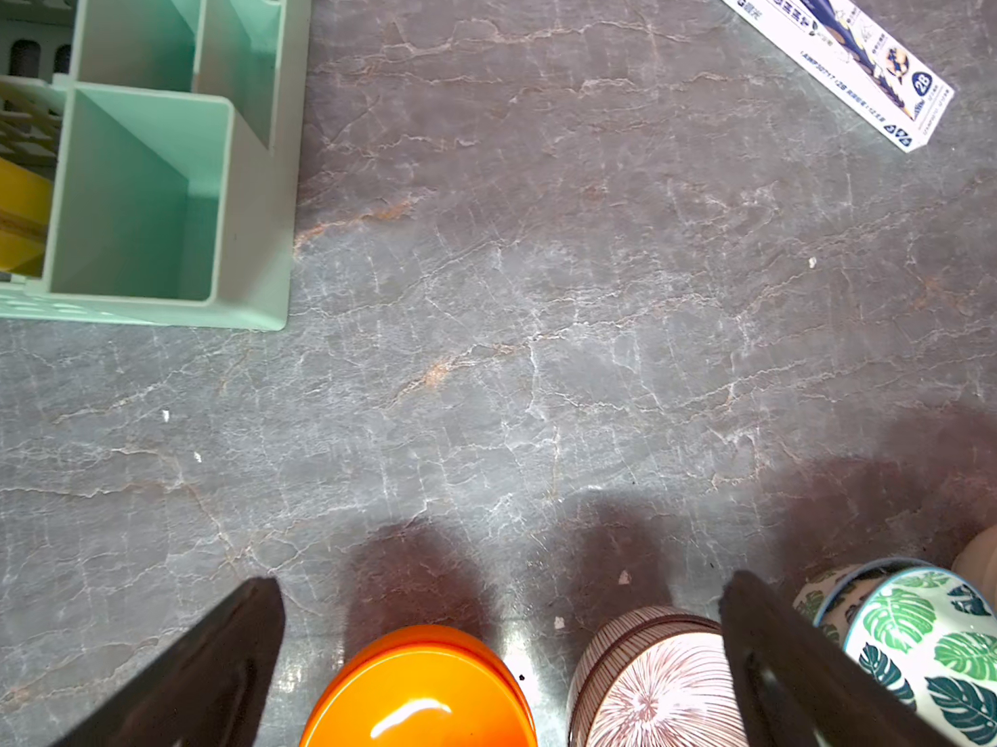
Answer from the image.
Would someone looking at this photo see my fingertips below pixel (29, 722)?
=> No.
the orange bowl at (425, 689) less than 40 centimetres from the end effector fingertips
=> Yes.
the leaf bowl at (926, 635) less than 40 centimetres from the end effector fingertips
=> Yes.
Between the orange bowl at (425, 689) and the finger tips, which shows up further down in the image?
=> The orange bowl at (425, 689).
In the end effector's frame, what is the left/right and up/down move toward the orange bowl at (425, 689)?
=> 3.7 centimetres left / 16.3 centimetres down.
